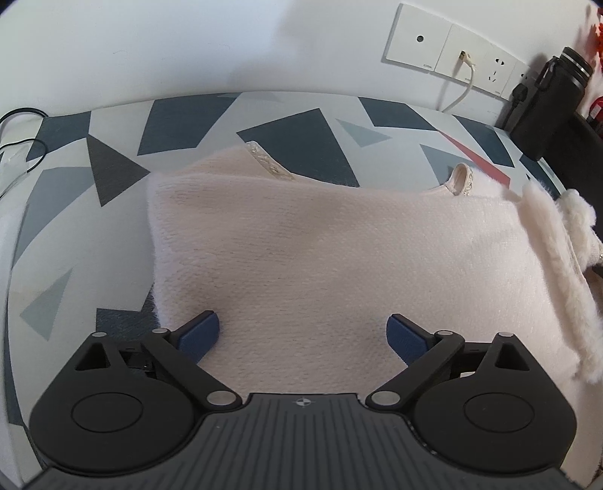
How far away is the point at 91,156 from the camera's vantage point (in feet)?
0.73

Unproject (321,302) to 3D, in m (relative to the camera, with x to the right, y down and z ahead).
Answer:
(0.012, 0.034, 0.172)

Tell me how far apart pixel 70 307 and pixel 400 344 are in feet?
0.70

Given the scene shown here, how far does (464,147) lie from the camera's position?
330 millimetres

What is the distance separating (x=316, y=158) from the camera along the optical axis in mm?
256

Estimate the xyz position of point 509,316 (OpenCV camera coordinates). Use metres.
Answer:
(0.178, 0.058, 0.186)

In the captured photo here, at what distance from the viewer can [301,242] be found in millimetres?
189

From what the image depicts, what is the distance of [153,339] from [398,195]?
0.732ft

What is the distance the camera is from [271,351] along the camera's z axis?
15.1 centimetres

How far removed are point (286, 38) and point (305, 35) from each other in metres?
0.02

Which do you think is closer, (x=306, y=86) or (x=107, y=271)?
(x=107, y=271)

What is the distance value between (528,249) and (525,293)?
62 millimetres

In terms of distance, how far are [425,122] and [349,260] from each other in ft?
0.92

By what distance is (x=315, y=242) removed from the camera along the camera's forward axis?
0.630 feet

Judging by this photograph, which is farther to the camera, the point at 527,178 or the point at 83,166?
the point at 527,178

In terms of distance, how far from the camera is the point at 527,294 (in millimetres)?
201

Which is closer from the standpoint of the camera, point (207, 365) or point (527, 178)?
point (207, 365)

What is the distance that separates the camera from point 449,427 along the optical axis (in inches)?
1.80

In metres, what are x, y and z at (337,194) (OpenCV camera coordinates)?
(0.028, -0.042, 0.216)

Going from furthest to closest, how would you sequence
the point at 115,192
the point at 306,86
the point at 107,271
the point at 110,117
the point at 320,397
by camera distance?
the point at 306,86 > the point at 110,117 > the point at 115,192 > the point at 107,271 > the point at 320,397

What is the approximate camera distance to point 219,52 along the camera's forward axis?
264 mm

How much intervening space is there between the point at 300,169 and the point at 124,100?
10.36 inches

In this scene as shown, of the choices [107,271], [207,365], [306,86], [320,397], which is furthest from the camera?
[306,86]
